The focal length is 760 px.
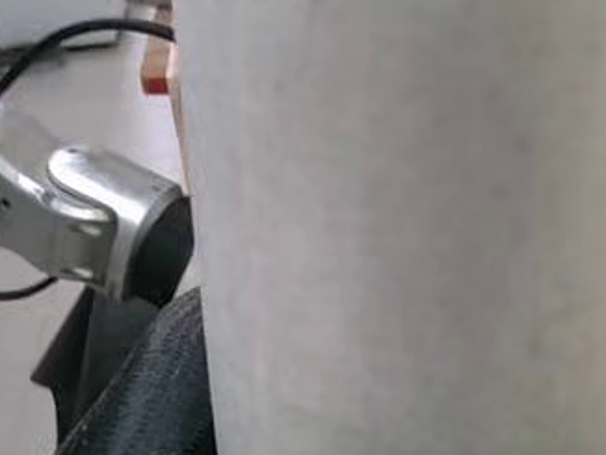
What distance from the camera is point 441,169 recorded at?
2.00 inches

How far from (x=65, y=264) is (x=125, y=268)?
2.7 centimetres

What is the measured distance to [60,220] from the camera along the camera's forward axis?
0.30 metres

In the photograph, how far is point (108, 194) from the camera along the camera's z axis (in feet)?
1.01

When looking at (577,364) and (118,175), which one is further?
(118,175)

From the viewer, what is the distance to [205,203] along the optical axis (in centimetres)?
5.8

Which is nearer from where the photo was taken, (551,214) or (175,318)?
(551,214)

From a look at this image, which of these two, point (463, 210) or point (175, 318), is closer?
point (463, 210)

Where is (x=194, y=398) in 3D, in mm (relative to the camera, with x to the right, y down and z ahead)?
(-10, 15, 66)

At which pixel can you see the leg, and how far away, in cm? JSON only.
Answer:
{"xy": [441, 151], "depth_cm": 5.1}

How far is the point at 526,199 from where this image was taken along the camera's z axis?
51 mm

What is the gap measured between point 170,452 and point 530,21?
4.3 centimetres

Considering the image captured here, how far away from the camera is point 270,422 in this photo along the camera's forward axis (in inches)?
2.22

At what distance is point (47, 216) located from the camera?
0.30 m

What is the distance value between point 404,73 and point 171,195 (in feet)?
0.89

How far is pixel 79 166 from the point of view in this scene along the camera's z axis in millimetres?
315

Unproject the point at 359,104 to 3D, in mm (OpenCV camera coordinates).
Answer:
(4, -8, 51)
